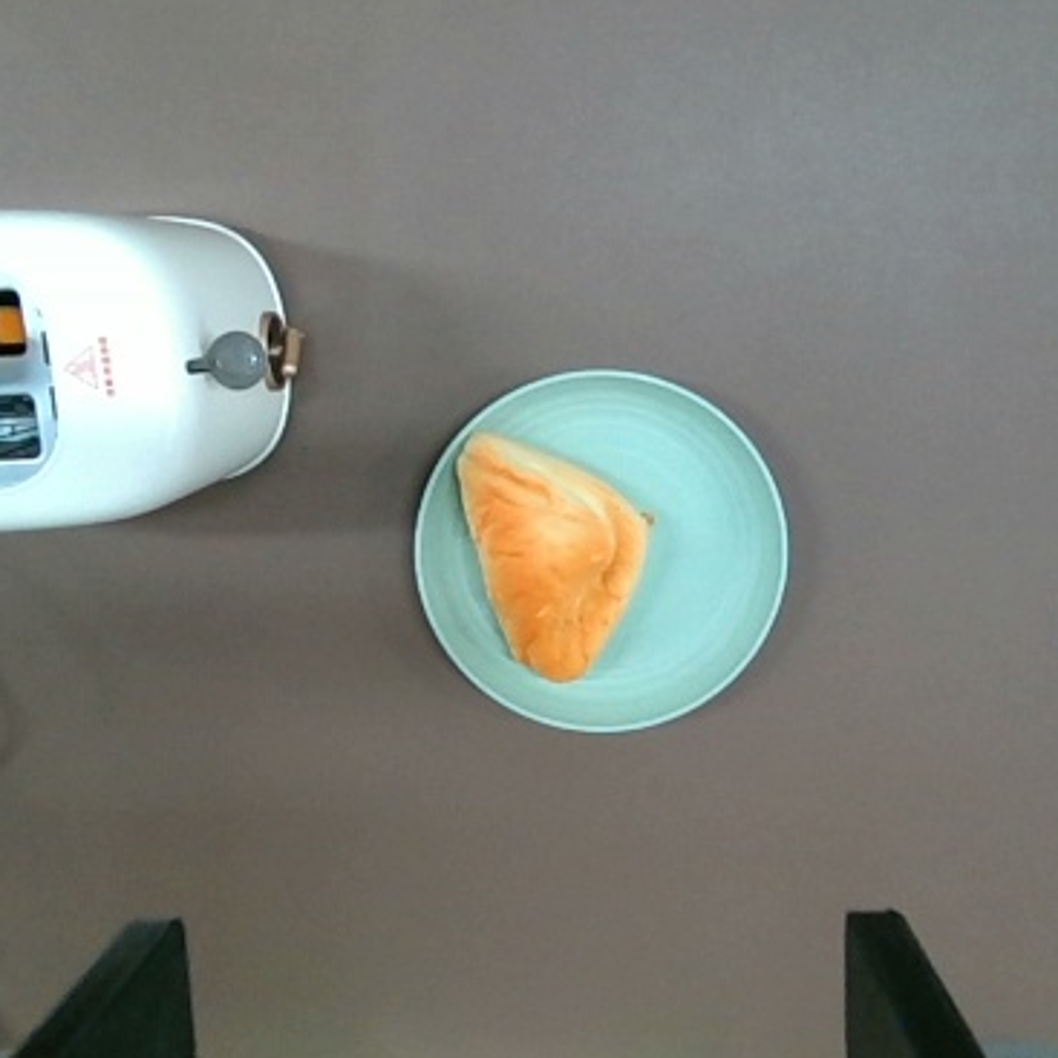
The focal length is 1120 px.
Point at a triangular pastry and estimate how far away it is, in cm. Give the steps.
Location: (563, 543)
Edge pixels: (470, 526), (627, 604)
Size in pixels = √((627 − 470)² + (604 − 526)²) = 175 px
True size ≈ 9.4 cm
Depth = focal length × true size / size in pixels = 1120 × 9.4 / 175 = 60.2 cm
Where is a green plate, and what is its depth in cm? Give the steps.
Location: (664, 448)
Edge pixels: (416, 552), (785, 552)
Size in pixels = 785 − 416 = 369 px
True size ≈ 19.9 cm
Depth = focal length × true size / size in pixels = 1120 × 19.9 / 369 = 60.4 cm
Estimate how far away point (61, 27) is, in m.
0.564
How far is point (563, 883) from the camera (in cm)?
66.2
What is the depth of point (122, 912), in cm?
66.8
